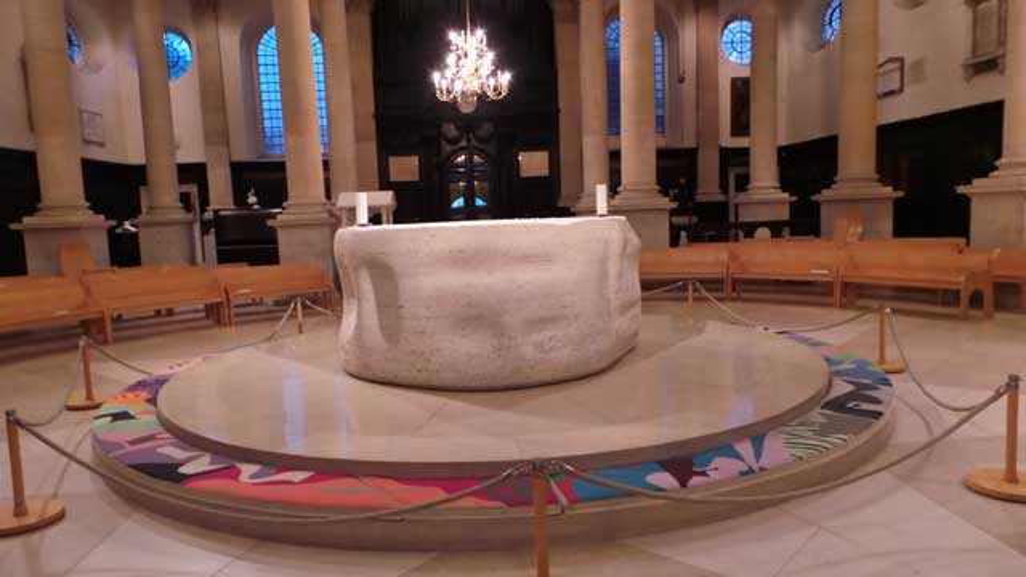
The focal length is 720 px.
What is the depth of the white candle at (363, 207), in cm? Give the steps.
Edge pixels: (361, 191), (362, 226)
Real size ≈ 28.1 cm
Size in pixels = √((362 − 361)² + (226 − 191)²) = 35 px
Distance = focal length × real size / size in pixels = 720 × 28.1 / 35 = 578.1 cm
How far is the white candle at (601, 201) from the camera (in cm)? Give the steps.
Edge pixels: (601, 183), (601, 216)
Real size ≈ 28.5 cm
Size in pixels = 216 − 183 = 33 px
Distance = focal length × real size / size in pixels = 720 × 28.5 / 33 = 621.8 cm
